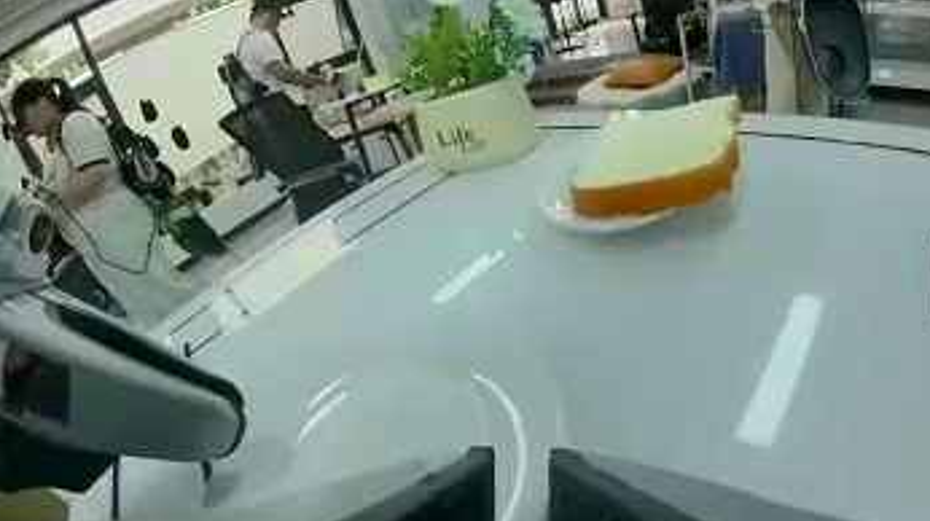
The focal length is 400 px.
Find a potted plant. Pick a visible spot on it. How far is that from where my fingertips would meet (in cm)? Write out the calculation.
Where the fingertips would meet: pixel (496, 444), depth ≈ 10.7 cm
Potted plant: pixel (474, 119), depth ≈ 37.7 cm
Forward = object depth − fingertip depth = 37.7 − 10.7 = 27.0 cm
Right of the fingertips ≈ -3.9 cm
Down from the fingertips ≈ -18.4 cm
Total distance = √(forward² + right² + down²) = √(27.0² + (-3.9)² + (-18.4)²) = 32.9 cm
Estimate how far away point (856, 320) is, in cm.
13.8
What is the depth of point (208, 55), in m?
3.027
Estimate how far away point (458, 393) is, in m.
0.151
